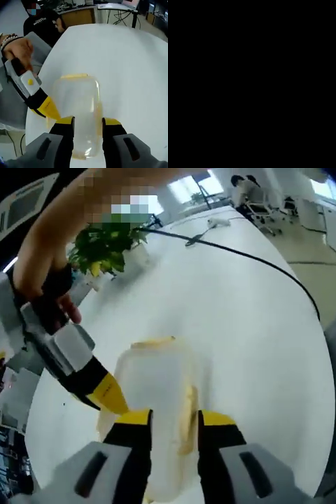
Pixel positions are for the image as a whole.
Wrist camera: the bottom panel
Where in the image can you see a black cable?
[254, 257]

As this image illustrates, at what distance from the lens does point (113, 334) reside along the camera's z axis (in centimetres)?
39.0

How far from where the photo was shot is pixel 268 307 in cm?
20.1

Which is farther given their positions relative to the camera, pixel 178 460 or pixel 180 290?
pixel 180 290

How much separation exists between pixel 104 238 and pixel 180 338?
47.8 cm

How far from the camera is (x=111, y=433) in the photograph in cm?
6.7

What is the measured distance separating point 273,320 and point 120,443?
0.787ft

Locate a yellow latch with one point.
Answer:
[152, 341]

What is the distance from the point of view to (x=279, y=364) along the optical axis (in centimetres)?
14.7

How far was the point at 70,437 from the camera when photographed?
0.809ft

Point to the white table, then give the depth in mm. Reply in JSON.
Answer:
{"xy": [248, 329], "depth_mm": 202}

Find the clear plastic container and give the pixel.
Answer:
(160, 378)

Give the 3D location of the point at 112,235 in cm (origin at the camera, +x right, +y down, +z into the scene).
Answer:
(-21.2, -37.3, 43.1)

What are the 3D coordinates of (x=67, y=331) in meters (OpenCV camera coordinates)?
(-0.065, -0.004, 0.079)

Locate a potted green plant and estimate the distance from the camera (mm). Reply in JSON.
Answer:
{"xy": [104, 245], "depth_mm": 437}

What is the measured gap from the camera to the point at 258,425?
122 millimetres

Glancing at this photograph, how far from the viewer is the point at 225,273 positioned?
0.312m

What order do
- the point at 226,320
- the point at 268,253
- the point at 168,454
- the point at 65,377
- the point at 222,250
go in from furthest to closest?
the point at 222,250 > the point at 268,253 > the point at 226,320 > the point at 168,454 > the point at 65,377

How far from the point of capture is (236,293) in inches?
10.15

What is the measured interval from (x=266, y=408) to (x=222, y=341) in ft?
0.393

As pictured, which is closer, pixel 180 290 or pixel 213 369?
pixel 213 369

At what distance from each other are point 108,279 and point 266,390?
0.937 metres
